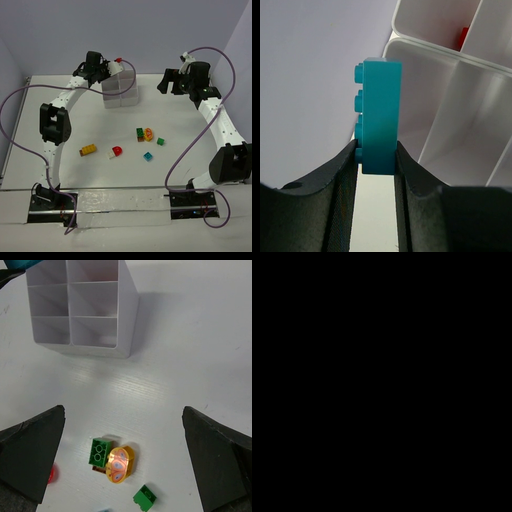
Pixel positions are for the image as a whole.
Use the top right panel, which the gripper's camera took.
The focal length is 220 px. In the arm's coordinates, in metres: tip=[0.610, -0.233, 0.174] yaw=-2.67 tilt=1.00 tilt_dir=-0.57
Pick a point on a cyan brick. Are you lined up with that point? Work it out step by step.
Cyan brick: at (381, 114)
Spot straight below the gripper: (459, 127)
Gap right in the image ~ 0.024 m, after correcting for the viewing angle (in raw pixels, the point is left of the landing spot)
Gap up in the image ~ 0.021 m
Image right, in the arm's axes = (cos(yaw), sin(yaw)) = (cos(-2.67), sin(-2.67)) = (-0.891, -0.454)
Image up, in the arm's axes = (-sin(yaw), cos(yaw)) = (0.454, -0.891)
Move = gap right * image right + gap up * image up = 0.024 * (-0.891, -0.454) + 0.021 * (0.454, -0.891) = (-0.012, -0.030) m
Target = tip + move = (0.610, -0.233) + (-0.012, -0.030) = (0.598, -0.263) m
Distance to move = sqrt((-0.012)**2 + (-0.030)**2) = 0.032 m
Lined up (within 0.02 m)? 0.032 >= 0.02, so no
